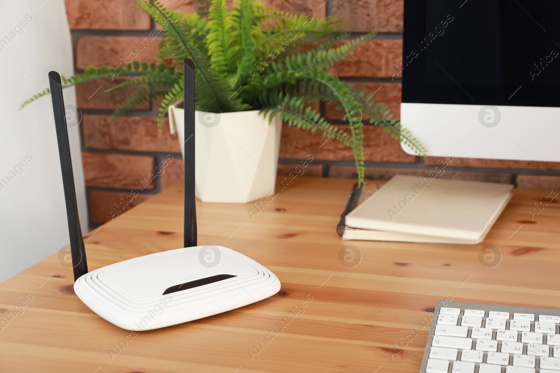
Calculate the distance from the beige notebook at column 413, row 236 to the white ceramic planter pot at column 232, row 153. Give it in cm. about 24.4 cm
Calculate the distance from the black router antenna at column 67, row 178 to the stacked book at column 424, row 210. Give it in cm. about 38.5 cm
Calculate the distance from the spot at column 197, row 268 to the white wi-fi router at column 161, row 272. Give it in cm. about 3.2 cm
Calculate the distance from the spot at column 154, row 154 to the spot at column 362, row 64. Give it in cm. about 33.8 cm
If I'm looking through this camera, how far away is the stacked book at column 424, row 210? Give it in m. about 0.809 m
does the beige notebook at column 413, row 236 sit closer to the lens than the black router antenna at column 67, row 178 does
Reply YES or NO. NO
